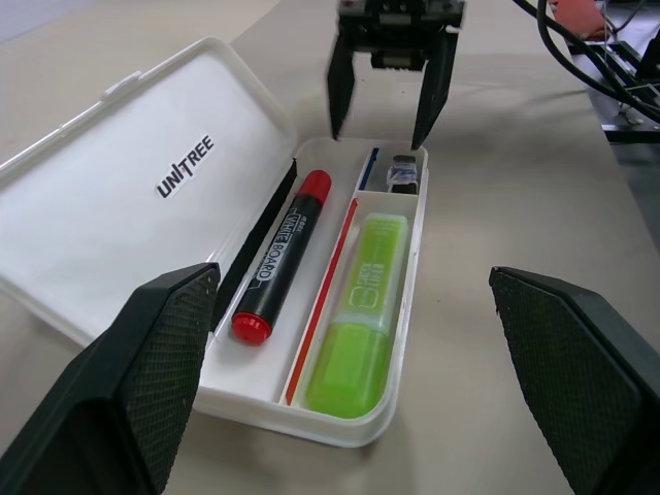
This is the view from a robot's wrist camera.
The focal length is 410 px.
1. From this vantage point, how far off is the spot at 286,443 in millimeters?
146 millimeters from the camera.
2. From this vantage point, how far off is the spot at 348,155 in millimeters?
257 millimeters from the camera.
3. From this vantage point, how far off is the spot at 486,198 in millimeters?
230 millimeters from the camera.
